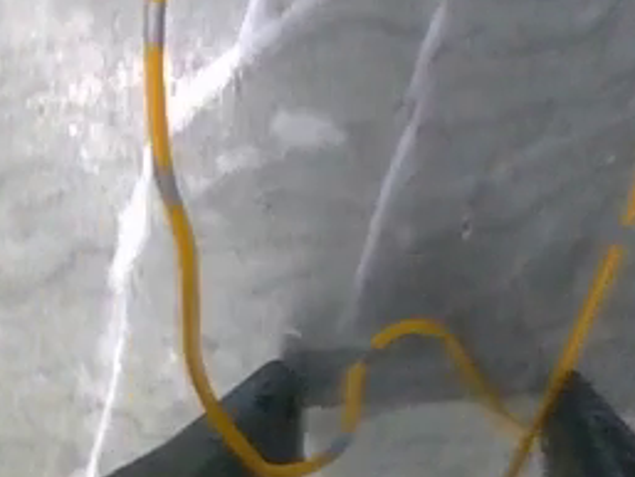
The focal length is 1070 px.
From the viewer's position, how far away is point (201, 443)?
0.11 m

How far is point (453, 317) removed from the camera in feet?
0.47

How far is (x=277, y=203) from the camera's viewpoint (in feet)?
0.46

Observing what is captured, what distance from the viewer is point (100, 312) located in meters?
0.15

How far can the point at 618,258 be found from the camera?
13.6 centimetres

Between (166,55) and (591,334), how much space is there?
0.07m

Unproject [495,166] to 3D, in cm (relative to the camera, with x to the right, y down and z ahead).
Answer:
(2.3, -0.9, 13.2)

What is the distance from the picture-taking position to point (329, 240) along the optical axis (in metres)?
0.14

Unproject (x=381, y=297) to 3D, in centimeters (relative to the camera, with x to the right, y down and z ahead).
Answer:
(0.9, 0.8, 14.4)

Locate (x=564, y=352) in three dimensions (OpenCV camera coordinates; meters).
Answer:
(0.034, 0.016, 0.144)

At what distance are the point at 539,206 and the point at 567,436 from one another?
0.03 m

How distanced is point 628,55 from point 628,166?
1.5 cm

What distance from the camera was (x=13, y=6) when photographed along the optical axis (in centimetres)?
13.1

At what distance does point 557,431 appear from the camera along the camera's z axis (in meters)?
0.13

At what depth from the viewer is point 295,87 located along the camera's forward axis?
131mm
